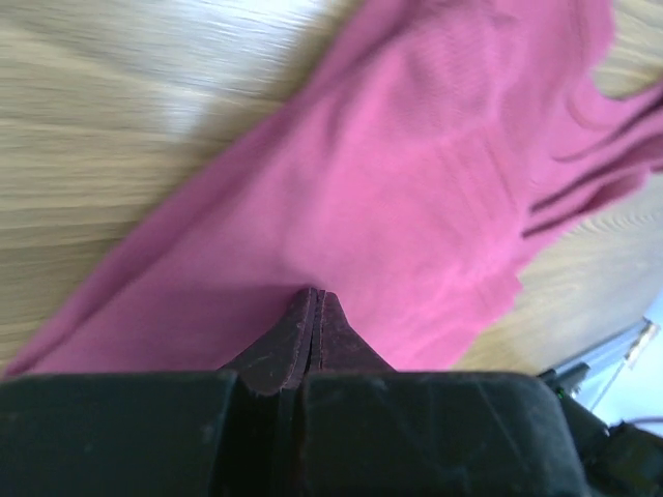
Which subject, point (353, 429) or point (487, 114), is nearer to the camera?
point (353, 429)

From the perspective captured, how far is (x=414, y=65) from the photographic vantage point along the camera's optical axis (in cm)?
12.9

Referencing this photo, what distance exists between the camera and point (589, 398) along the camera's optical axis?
2.217 ft

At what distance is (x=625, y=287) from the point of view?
0.456 meters

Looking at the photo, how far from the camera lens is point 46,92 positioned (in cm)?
8.8

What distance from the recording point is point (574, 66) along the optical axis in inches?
7.15

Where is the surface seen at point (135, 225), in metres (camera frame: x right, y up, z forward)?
(-0.056, 0.008, 0.113)

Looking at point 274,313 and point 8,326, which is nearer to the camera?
point 8,326

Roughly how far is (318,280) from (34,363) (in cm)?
9.0

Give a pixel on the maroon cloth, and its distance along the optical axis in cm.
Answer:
[414, 187], 16.0 cm

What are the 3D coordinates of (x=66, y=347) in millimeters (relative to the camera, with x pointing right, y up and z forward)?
(-74, -26, 111)

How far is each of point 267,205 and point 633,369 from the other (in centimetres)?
80.1

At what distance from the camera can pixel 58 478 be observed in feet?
0.096

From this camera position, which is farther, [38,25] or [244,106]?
[244,106]

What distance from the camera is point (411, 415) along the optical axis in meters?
0.032

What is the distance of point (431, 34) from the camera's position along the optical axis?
0.126 metres

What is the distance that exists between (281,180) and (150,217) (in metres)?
0.038

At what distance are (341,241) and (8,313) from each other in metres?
0.101
